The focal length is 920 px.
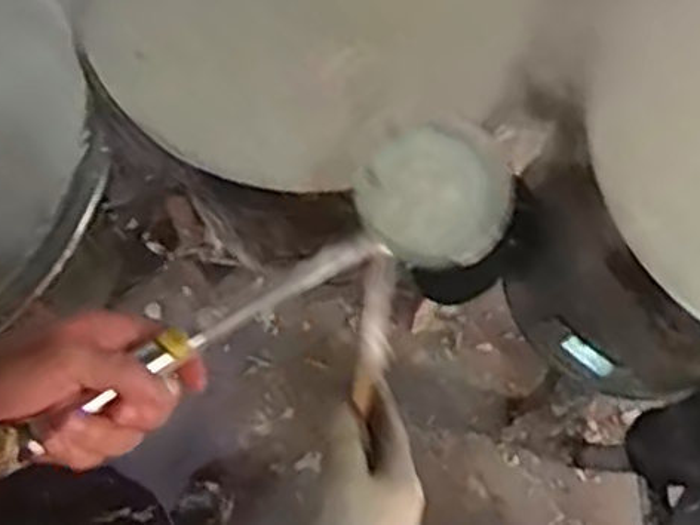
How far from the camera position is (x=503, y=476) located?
152.4cm

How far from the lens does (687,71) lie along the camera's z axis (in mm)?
772

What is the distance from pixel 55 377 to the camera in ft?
1.37

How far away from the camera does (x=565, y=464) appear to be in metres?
1.51

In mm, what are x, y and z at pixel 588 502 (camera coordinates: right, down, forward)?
(387, 389, 1488)

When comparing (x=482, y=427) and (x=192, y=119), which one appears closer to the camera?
(x=192, y=119)

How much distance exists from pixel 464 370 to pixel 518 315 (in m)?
0.36

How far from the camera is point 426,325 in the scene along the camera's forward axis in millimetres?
1557

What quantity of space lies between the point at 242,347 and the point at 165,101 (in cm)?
86.5

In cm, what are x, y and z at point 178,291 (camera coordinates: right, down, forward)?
(-29.3, 4.9, 156.6)

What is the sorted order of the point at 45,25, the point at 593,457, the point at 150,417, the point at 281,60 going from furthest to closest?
the point at 593,457, the point at 45,25, the point at 281,60, the point at 150,417

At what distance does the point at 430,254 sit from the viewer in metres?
0.58

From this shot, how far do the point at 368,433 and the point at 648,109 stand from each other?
0.38 metres

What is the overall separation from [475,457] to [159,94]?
97.2cm

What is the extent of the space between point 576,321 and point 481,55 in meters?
0.39

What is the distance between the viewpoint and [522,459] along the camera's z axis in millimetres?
1520

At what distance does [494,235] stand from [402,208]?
0.06 m

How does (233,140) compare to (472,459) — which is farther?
(472,459)

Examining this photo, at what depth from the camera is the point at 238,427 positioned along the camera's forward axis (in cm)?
151.7

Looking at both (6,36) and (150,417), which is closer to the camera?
(150,417)

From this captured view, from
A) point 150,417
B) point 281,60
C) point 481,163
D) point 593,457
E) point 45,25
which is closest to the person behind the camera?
point 150,417

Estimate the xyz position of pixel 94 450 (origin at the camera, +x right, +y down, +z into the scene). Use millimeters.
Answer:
(-119, 87, 427)

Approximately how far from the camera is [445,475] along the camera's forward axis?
1530 millimetres
